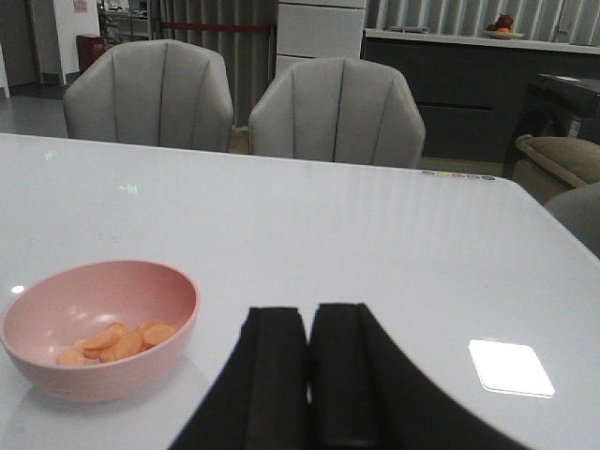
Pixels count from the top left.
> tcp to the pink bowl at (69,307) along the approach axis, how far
About 22.8 cm.
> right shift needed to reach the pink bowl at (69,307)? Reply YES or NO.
NO.
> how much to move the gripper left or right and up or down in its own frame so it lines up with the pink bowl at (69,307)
18.9 cm to the left; 13.2 cm down.
